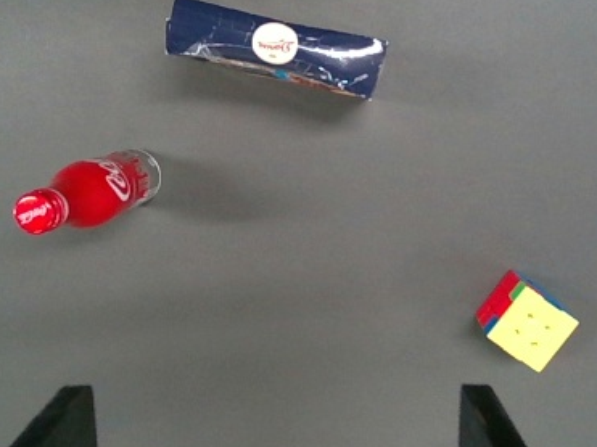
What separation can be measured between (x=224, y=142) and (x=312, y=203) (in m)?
0.10

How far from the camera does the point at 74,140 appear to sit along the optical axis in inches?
22.88

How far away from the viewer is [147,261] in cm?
60.0

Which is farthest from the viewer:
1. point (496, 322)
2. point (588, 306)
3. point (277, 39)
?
point (588, 306)

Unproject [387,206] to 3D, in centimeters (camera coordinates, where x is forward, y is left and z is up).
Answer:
(57.2, -8.2, 1.6)

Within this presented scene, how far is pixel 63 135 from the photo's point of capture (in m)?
0.58

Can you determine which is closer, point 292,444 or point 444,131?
point 444,131

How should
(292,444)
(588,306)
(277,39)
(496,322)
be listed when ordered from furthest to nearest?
(292,444)
(588,306)
(496,322)
(277,39)

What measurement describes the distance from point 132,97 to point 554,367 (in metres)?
0.47

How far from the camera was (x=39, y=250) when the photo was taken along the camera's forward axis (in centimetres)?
60.6

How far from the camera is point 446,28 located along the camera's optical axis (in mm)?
535

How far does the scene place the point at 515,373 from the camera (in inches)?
23.47

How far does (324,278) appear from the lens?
59.1 cm

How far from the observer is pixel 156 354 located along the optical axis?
61.9 centimetres

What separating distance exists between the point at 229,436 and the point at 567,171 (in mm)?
413

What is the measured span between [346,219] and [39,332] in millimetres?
324

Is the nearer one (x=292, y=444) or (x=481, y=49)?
(x=481, y=49)

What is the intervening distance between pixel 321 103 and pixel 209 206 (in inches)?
5.57

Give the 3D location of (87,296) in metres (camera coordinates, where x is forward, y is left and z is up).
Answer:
(0.612, 0.205, -0.071)

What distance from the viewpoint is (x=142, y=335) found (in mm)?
616

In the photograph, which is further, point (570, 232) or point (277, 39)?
point (570, 232)

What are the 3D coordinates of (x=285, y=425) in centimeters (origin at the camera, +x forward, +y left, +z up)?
(62.4, 1.2, -19.8)

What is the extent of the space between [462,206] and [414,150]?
0.225ft
